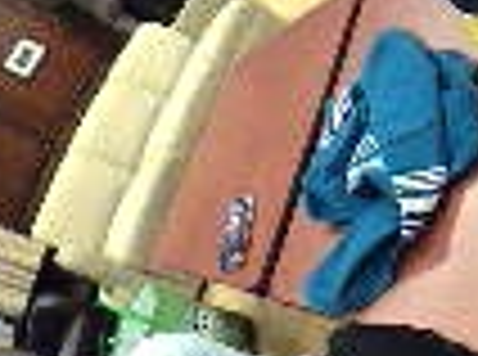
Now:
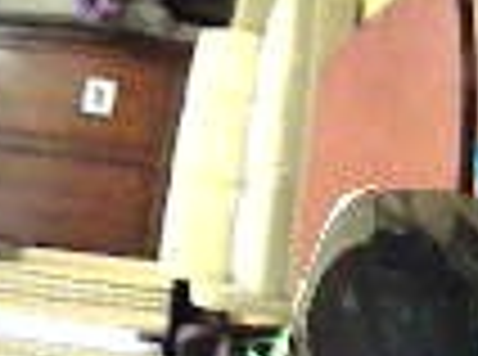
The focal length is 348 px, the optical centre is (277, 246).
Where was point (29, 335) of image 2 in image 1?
out of view
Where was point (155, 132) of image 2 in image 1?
[64, 108]
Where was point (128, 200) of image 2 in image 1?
[18, 165]
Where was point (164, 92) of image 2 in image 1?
[86, 72]
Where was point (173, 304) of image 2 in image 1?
[35, 280]
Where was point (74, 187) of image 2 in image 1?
out of view
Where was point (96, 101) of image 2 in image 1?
[21, 61]
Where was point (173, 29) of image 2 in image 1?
[116, 16]
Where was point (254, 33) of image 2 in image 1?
[188, 37]
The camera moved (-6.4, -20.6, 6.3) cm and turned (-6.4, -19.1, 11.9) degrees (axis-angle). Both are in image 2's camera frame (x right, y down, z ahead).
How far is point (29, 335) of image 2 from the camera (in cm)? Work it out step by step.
Same point in image 1: out of view, so can't triangulate
Depth ≈ 300.9 cm
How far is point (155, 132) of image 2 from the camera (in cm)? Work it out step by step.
Same point in image 1: (64, 108)
Lens distortion: too large to triangulate
Depth ≈ 326.4 cm
